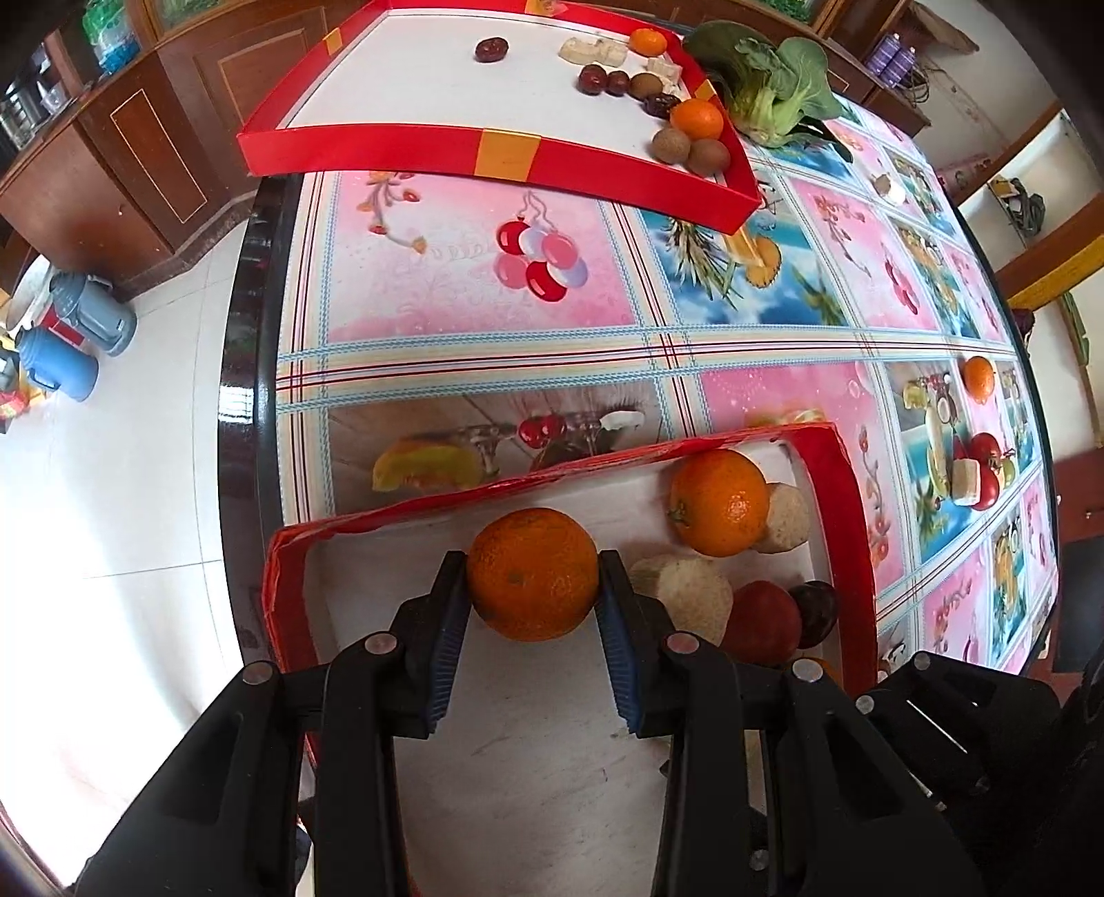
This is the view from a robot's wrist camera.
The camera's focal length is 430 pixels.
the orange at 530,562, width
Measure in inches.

1.3in

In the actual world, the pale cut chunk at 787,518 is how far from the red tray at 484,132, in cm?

19.2cm

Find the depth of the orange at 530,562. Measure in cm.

10.1cm

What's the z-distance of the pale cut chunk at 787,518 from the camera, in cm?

12.9cm

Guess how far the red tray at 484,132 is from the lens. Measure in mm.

140mm

